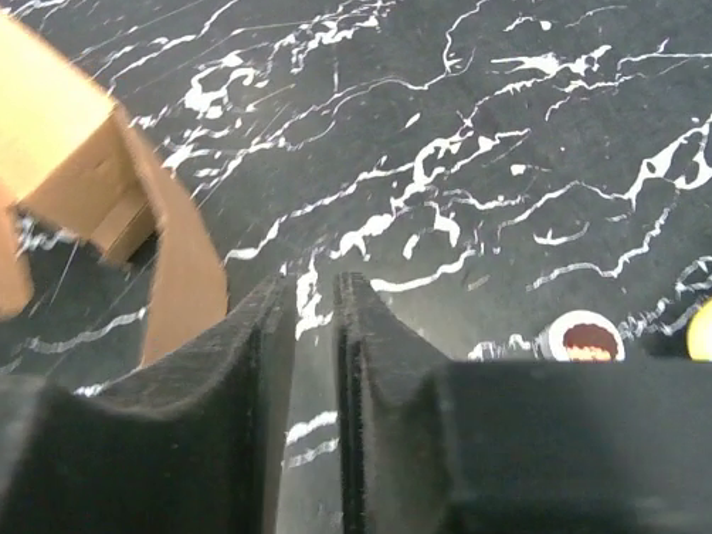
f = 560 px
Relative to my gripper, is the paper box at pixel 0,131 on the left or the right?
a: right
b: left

b

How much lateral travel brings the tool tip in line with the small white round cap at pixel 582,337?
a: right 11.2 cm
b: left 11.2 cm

a

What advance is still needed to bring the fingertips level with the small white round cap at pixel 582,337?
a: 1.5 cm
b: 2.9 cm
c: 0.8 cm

b

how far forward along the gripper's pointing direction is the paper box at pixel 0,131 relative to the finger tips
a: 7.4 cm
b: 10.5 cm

a

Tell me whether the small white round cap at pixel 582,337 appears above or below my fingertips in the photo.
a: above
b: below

b

